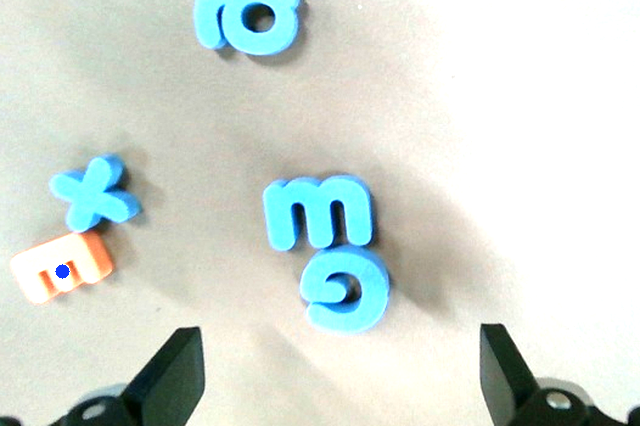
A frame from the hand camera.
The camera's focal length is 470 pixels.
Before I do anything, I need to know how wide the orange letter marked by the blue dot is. 20mm
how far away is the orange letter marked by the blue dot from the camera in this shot 172mm
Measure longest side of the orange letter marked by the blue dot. 34mm
